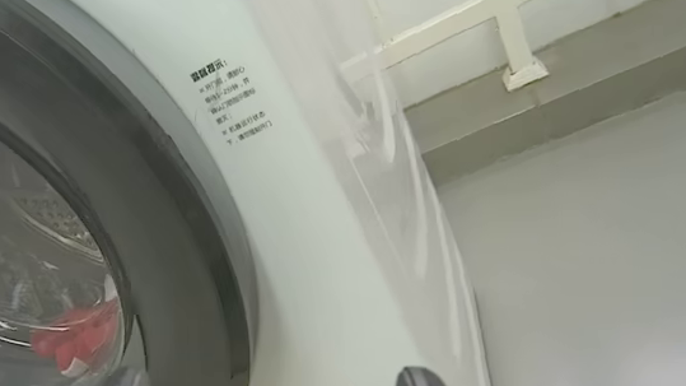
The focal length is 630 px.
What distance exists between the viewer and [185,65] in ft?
1.11

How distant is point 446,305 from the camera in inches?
22.30

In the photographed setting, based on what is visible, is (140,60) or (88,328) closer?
(140,60)

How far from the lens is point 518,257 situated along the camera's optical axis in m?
0.90

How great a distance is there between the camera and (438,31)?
1.15 m

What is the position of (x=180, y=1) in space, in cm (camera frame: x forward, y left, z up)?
(32.2, 8.4, 9.7)

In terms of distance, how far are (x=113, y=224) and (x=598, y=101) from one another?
94.4 cm

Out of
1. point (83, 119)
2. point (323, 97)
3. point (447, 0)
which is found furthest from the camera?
point (447, 0)

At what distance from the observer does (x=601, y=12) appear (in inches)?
49.16

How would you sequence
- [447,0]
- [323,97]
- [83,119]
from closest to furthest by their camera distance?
[83,119] → [323,97] → [447,0]

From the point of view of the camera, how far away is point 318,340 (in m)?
0.42

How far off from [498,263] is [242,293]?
2.036ft

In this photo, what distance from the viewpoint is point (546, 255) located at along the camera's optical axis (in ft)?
2.89

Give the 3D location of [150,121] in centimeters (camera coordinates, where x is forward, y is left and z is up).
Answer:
(31.1, 9.8, 3.6)

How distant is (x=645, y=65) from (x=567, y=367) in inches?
22.83

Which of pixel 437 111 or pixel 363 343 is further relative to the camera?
pixel 437 111

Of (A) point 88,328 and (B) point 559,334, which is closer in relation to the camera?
(A) point 88,328

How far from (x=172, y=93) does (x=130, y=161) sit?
52 mm

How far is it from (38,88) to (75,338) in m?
0.29

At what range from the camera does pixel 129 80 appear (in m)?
0.32

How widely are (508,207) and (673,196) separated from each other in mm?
224

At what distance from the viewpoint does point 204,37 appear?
331 millimetres

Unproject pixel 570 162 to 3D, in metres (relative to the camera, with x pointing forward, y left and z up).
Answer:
(1.043, -0.348, 0.043)
